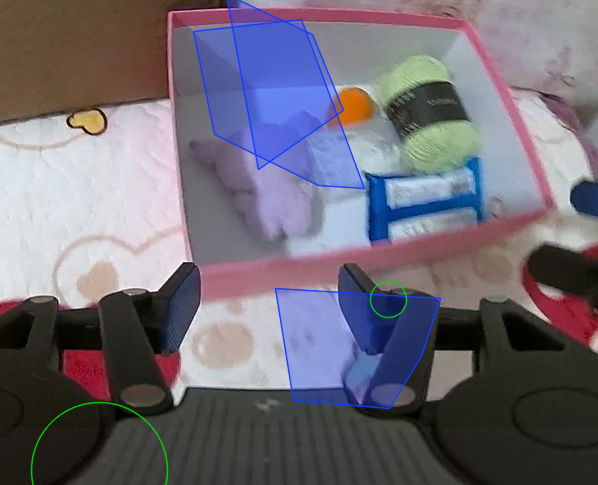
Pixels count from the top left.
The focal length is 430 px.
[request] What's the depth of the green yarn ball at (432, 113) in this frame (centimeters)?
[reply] Its depth is about 35.5 cm.
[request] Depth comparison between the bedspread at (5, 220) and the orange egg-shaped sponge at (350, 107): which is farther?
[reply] The orange egg-shaped sponge.
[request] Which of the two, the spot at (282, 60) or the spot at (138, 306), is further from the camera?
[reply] Looks like the spot at (282, 60).
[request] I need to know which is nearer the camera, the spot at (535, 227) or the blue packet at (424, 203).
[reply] It looks like the blue packet at (424, 203) is nearer.
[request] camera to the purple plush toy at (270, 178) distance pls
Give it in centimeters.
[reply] Around 33.5 cm.
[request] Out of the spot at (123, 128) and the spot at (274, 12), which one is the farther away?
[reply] Farther: the spot at (123, 128)
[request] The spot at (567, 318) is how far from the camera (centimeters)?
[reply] Close to 38.9 cm.
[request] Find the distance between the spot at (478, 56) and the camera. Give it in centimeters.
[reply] Somewhere near 35.5 cm.
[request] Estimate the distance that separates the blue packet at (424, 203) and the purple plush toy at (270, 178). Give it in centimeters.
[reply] That's roughly 13.5 cm.
